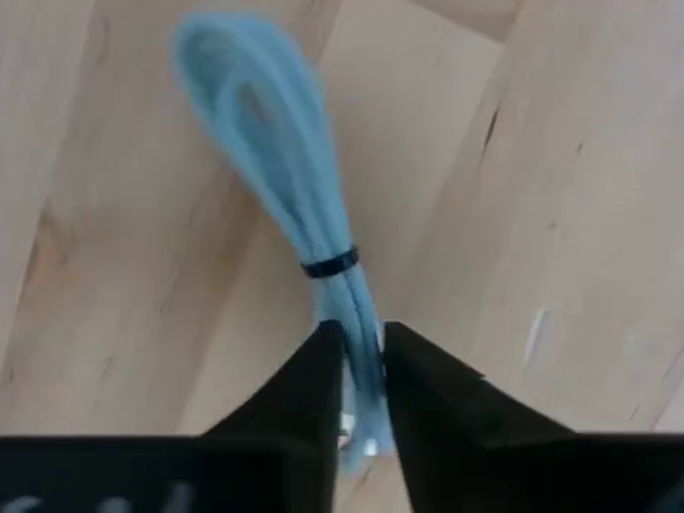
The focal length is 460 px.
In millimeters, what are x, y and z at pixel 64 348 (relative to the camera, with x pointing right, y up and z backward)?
(-73, -24, -118)

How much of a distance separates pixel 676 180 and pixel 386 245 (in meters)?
0.08

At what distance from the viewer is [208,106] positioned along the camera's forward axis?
9.8 centimetres

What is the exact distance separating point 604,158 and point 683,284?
0.05 m

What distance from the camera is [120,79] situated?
0.350 ft

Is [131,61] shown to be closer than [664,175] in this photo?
Yes

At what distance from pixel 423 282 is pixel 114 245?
0.267 ft

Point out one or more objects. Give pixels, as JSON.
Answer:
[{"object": "dark tie", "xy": [352, 332]}]

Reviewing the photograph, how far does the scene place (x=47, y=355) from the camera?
118 mm

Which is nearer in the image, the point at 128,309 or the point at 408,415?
the point at 408,415

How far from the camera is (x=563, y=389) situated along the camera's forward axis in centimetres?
14.1

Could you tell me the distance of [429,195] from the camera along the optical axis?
0.12m

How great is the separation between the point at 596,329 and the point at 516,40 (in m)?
0.08

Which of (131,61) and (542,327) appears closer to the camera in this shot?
(131,61)

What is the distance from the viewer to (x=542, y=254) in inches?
5.08

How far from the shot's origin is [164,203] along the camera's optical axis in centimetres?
11.0

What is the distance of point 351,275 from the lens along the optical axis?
100mm

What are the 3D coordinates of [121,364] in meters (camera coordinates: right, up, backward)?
(-0.059, -0.029, -0.120)
